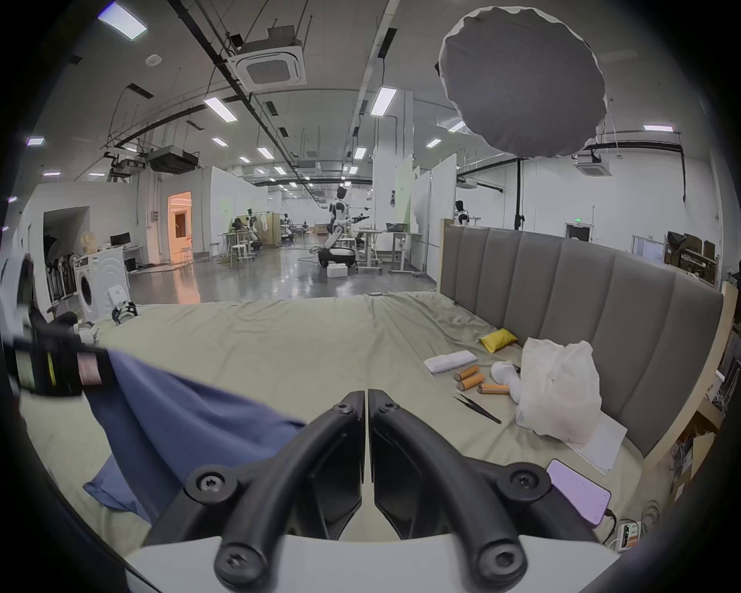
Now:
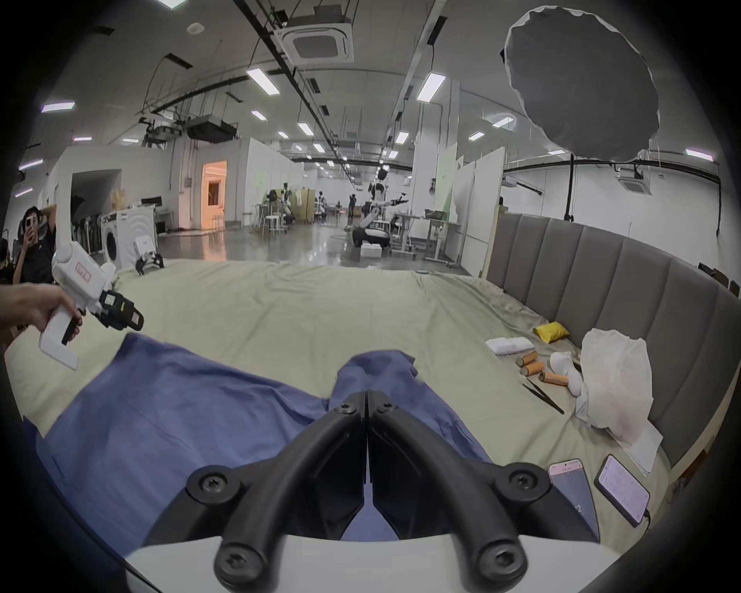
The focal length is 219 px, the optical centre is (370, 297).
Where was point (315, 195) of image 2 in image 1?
[281, 218]
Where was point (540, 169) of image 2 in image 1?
[499, 167]
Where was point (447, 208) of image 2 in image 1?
[408, 220]
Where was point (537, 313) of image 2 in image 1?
[486, 322]
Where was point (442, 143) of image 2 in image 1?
[399, 155]
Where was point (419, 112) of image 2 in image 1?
[374, 126]
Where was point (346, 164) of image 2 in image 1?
[309, 183]
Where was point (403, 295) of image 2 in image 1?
[352, 322]
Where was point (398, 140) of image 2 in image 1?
[357, 156]
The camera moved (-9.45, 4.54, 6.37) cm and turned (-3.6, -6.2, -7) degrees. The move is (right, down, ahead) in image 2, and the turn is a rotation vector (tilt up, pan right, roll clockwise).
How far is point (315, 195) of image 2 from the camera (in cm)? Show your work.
In image 1: (281, 218)
Lens distortion: too large to triangulate
Depth ≈ 622.9 cm
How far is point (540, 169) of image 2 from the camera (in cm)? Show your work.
In image 1: (499, 167)
Lens distortion: too large to triangulate
Depth ≈ 534.6 cm
